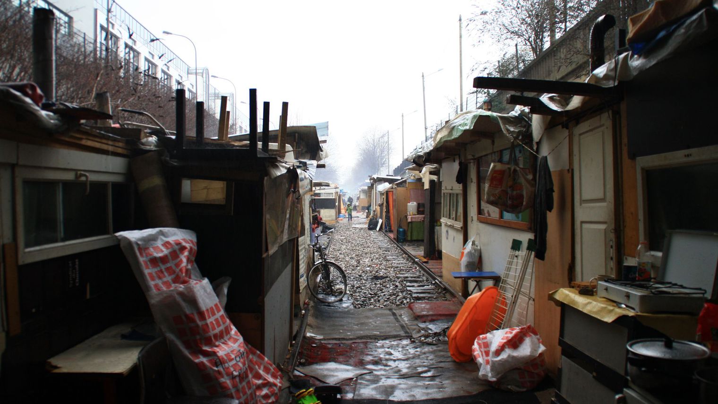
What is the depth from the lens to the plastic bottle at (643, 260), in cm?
377.3
